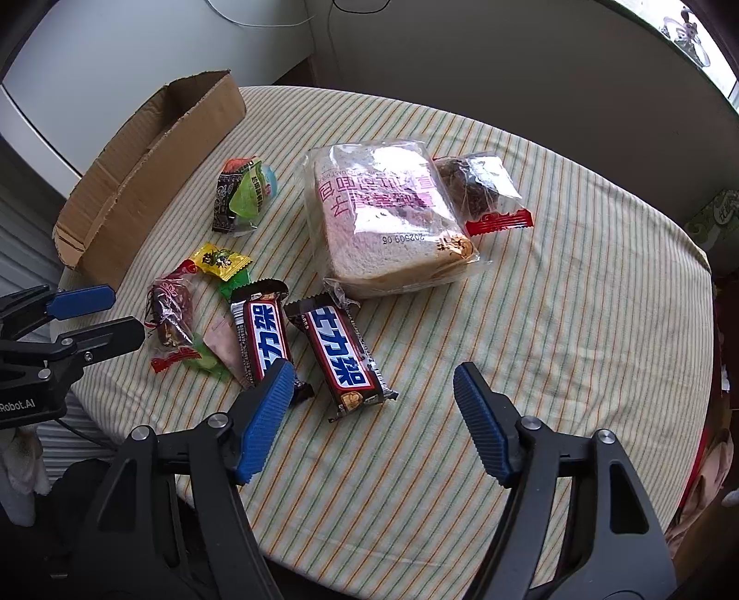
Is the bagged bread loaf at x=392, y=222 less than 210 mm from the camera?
Yes
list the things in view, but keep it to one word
Snacks
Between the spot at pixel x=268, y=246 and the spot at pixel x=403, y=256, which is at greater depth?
The spot at pixel x=268, y=246 is more distant.
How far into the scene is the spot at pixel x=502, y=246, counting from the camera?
The spot at pixel x=502, y=246 sits about 184 mm away.
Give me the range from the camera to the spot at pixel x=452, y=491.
About 134 mm from the camera.
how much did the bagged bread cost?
Can't tell the bread's price from this photo.
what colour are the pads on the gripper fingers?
Blue
